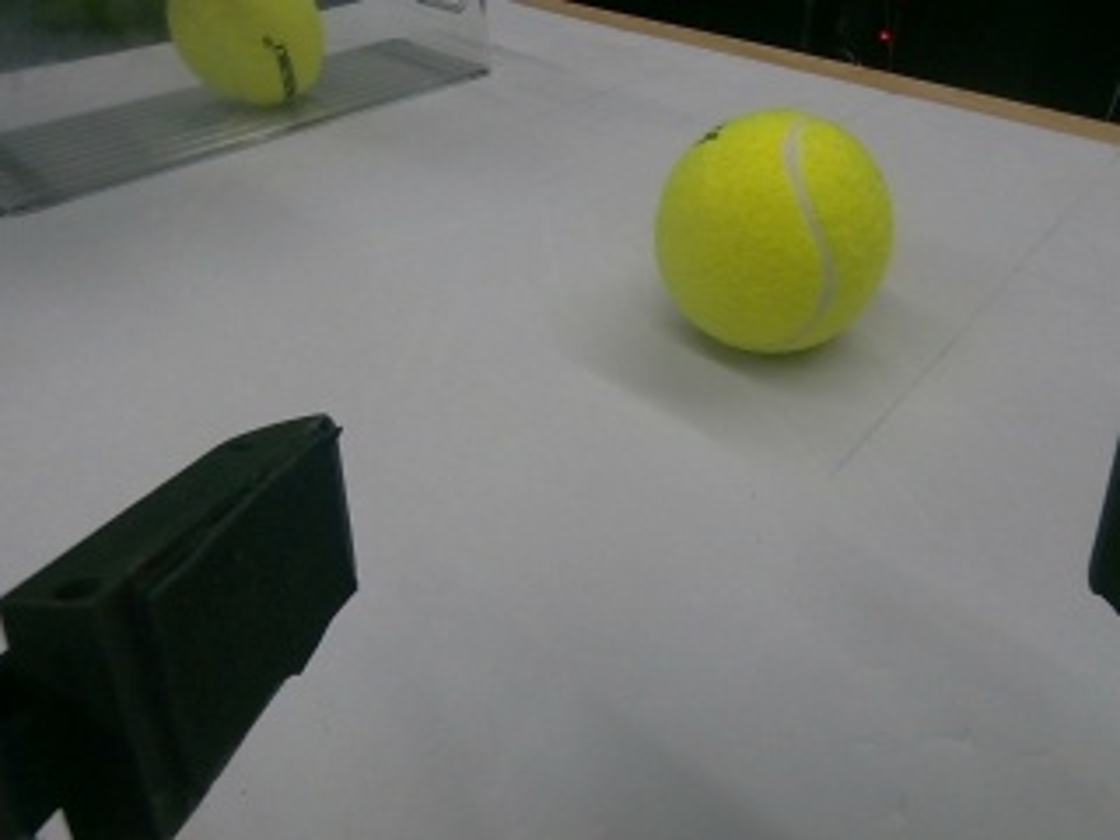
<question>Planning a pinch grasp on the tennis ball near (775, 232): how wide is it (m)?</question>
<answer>0.061 meters</answer>
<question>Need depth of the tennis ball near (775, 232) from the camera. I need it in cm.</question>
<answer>18.5 centimeters</answer>
